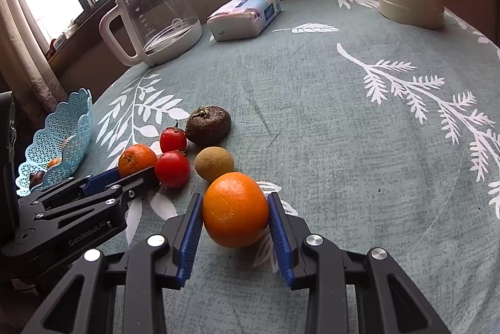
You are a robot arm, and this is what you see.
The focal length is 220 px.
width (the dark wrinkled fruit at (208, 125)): 3.7 cm
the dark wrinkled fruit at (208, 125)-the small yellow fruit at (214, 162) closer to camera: the small yellow fruit
